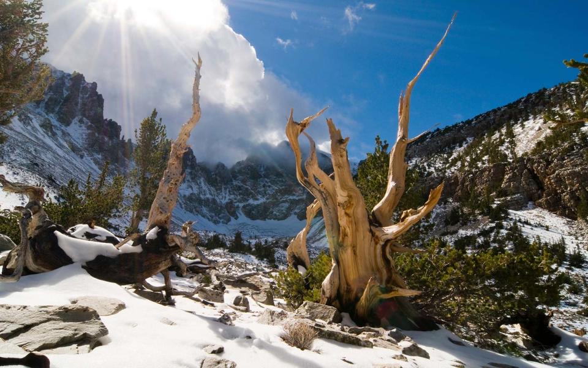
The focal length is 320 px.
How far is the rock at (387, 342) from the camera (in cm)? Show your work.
Edge pixels: (370, 340), (398, 345)
True span ≈ 33.6 cm
Span in the image = √((398 − 370)² + (345 − 340)²) = 28 px
Depth = focal length × true span / span in the image = 320 × 33.6 / 28 = 384.0 cm
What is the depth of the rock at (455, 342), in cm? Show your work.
Edge pixels: (448, 339), (465, 345)
True span ≈ 30.2 cm
Span in the image = √((465 − 448)² + (345 − 339)²) = 18 px
Depth = focal length × true span / span in the image = 320 × 30.2 / 18 = 536.9 cm
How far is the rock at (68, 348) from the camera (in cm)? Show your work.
Edge pixels: (41, 352), (101, 342)
True span ≈ 40.6 cm
Span in the image = √((101 − 41)² + (352 − 342)²) = 61 px
Depth = focal length × true span / span in the image = 320 × 40.6 / 61 = 213.0 cm
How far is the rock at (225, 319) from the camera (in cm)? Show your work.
Edge pixels: (217, 318), (233, 324)
True span ≈ 18.5 cm
Span in the image = √((233 − 217)² + (324 − 318)²) = 17 px
Depth = focal length × true span / span in the image = 320 × 18.5 / 17 = 348.2 cm
